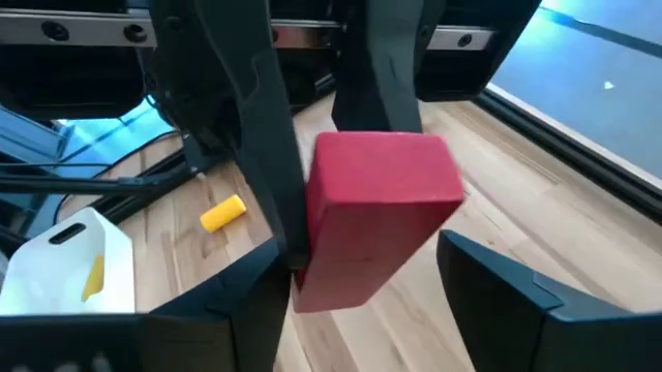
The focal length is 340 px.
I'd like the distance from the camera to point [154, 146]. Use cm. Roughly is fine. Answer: about 69 cm
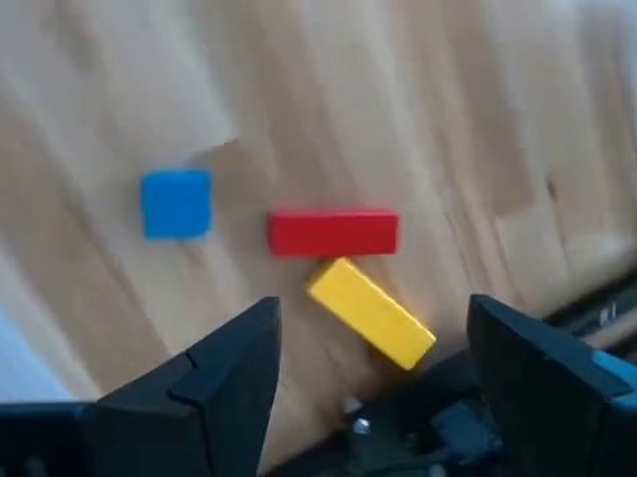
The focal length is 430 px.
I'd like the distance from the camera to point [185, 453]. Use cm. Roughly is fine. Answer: about 6 cm
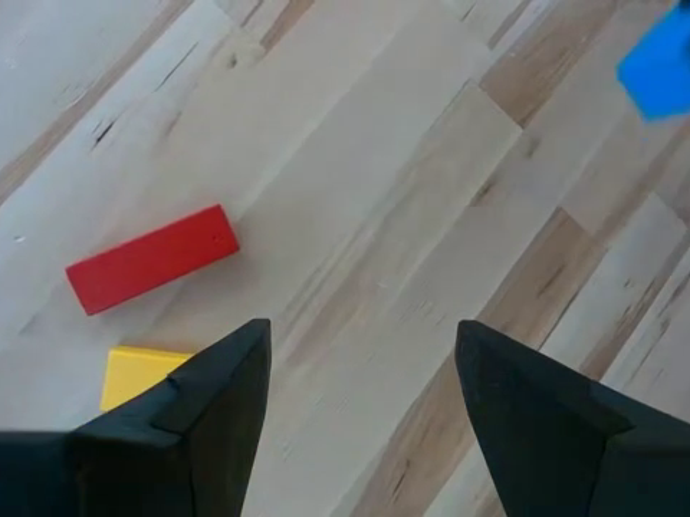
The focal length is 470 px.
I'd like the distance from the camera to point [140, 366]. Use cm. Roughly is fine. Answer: about 21 cm
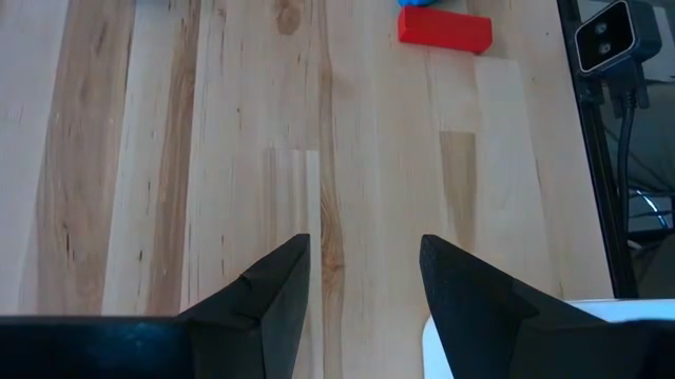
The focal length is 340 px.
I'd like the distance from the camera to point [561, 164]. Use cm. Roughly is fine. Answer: about 28 cm
